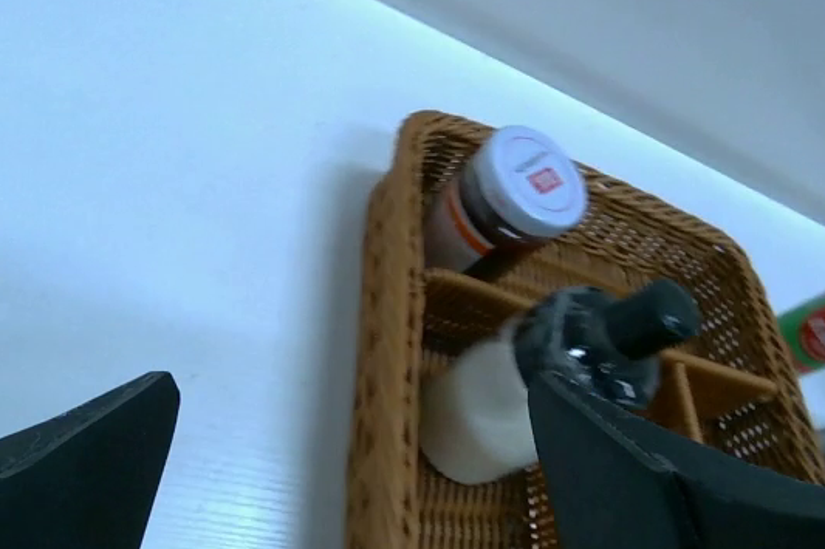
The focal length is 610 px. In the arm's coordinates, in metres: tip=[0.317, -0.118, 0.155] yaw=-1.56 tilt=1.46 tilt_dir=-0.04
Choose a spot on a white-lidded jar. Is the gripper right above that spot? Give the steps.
White-lidded jar: at (516, 195)
Where the gripper would land: (207, 520)
Offset right in the image: about 0.100 m
Offset up in the image: about 0.138 m
Image right, in the arm's axes = (cos(yaw), sin(yaw)) = (cos(-1.56), sin(-1.56)) = (0.011, -1.000)
Image up, in the arm's axes = (-sin(yaw), cos(yaw)) = (1.000, 0.011)
Move = offset right * image right + offset up * image up = 0.100 * (0.011, -1.000) + 0.138 * (1.000, 0.011) = (0.139, -0.098) m
New position = tip + move = (0.317, -0.118) + (0.139, -0.098) = (0.456, -0.216) m
Length of the move = sqrt(0.139^2 + (-0.098)^2) = 0.170 m
Lined up (within 0.02 m)? 0.170 >= 0.02, so no
